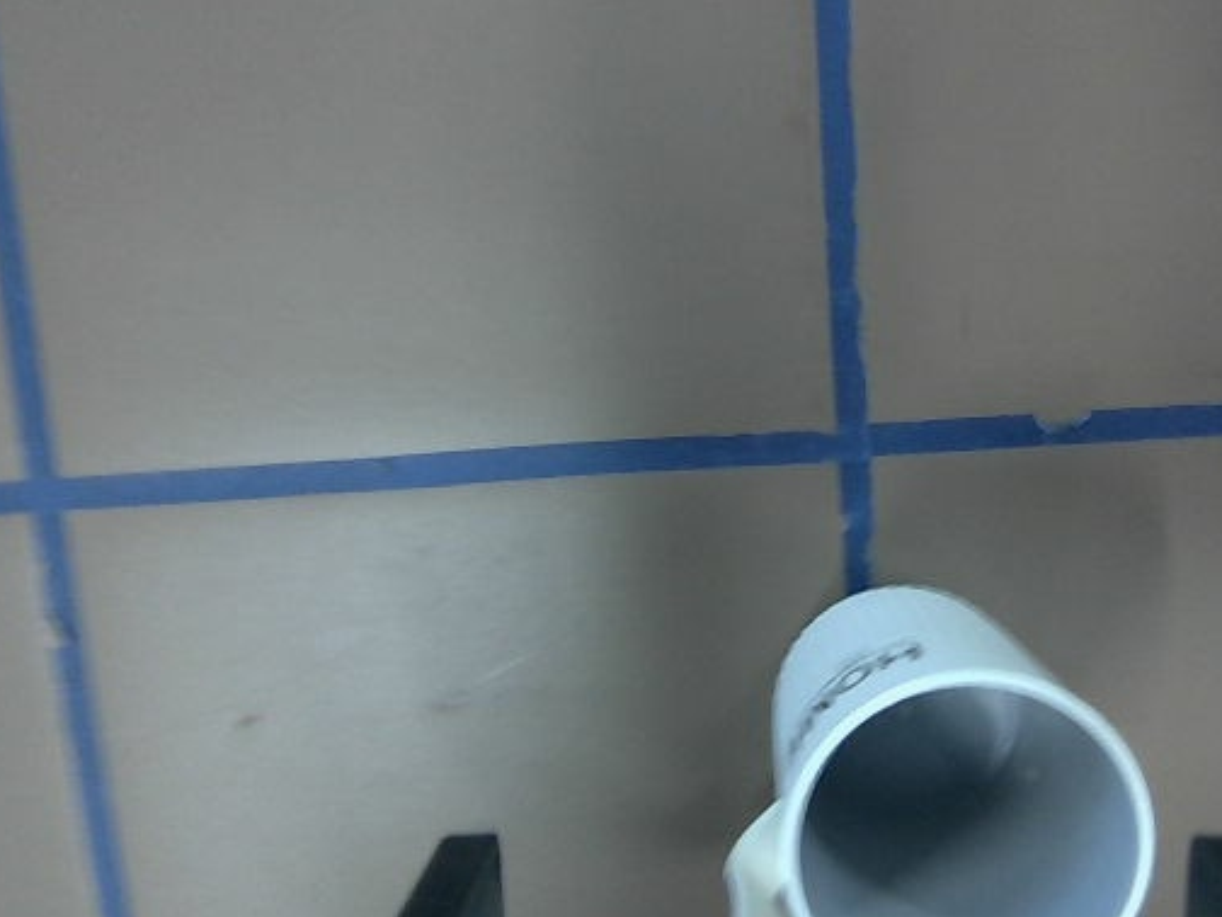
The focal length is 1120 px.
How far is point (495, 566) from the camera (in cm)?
33.9
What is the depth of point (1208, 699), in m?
0.348
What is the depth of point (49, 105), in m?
0.320
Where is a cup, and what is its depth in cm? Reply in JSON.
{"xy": [1014, 821], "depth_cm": 31.4}
